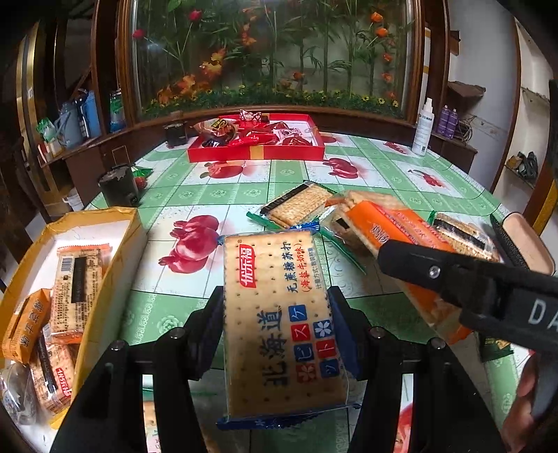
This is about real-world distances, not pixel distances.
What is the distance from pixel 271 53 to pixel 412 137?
1027 millimetres

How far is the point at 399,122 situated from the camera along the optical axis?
105.6 cm

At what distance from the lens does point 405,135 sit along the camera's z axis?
3.641 ft

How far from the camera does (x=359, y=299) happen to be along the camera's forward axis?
166 mm

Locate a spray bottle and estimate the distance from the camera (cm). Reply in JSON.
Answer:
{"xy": [423, 132], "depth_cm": 44.6}

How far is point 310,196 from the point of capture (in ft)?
0.811

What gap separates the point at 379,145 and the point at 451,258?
53.5 cm

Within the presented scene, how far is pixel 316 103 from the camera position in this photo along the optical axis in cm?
106.4

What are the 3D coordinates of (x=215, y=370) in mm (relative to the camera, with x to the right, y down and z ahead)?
(-43, 94, 121)

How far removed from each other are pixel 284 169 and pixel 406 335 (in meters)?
0.302

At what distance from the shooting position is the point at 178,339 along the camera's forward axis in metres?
0.070

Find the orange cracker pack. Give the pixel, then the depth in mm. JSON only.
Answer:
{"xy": [394, 230], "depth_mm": 105}

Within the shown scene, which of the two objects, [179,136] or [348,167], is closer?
[348,167]

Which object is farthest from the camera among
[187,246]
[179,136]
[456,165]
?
[456,165]

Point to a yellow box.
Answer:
(115, 251)

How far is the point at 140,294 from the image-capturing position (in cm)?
16.4

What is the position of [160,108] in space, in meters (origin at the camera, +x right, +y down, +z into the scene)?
(-0.716, -0.775, 1.006)

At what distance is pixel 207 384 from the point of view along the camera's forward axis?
0.113m

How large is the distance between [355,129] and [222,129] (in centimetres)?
99.5

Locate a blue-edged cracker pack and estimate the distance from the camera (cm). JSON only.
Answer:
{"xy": [283, 321], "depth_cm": 10.0}

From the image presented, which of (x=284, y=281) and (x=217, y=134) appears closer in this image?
(x=284, y=281)

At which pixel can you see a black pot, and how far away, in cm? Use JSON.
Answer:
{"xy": [117, 186], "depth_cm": 23.6}
